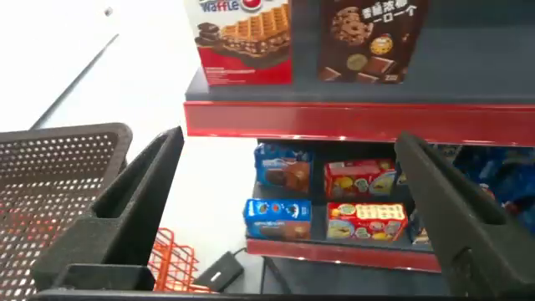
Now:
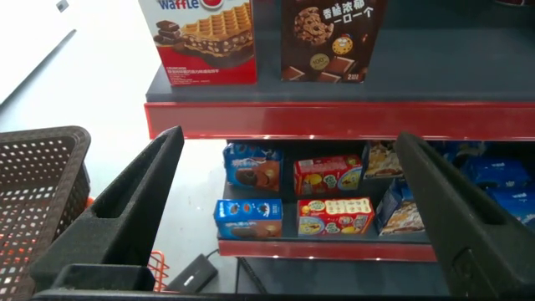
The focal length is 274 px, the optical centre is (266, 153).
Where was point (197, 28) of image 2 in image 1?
[236, 29]
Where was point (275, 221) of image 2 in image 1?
[304, 223]
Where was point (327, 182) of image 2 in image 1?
[358, 186]
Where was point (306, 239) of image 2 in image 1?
[334, 243]
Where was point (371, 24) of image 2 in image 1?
[413, 23]
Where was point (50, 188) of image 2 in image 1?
[96, 179]
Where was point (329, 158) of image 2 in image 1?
[361, 161]
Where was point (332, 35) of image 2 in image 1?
[371, 35]
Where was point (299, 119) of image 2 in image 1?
[334, 120]
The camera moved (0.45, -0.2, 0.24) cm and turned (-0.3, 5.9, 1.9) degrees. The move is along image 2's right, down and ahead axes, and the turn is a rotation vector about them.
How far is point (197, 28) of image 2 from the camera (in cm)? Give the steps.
Match in image 1: (236, 29)
Lens distortion: small
Without the rotation = (236, 29) rotated by (0.3, -5.9, -1.9) degrees = (203, 27)
Shift in x = 203 − 197 = 6 px, too small to triangulate
Depth ≈ 23.2 cm
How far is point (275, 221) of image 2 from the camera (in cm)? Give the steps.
Match in image 1: (304, 223)
Lens distortion: small
Without the rotation = (304, 223) rotated by (0.3, -5.9, -1.9) degrees = (278, 220)
Shift in x = 278 − 275 = 3 px, too small to triangulate
Depth ≈ 51.4 cm
